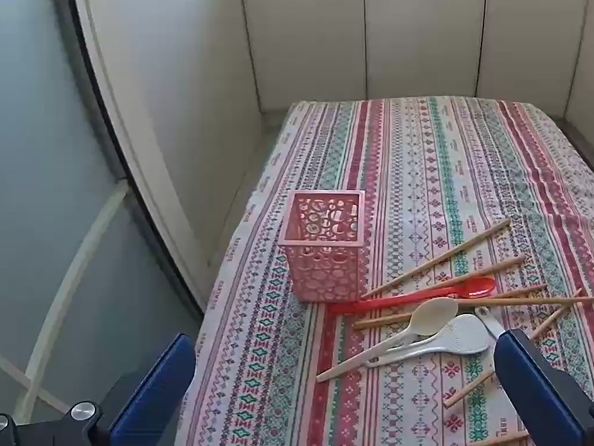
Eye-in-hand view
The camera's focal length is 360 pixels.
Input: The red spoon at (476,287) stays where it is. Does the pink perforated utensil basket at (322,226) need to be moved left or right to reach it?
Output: right
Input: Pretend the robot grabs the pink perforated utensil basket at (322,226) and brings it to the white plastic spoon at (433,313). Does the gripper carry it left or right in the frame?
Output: right
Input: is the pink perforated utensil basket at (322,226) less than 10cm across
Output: yep
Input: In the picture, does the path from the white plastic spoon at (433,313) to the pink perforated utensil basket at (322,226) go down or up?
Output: up
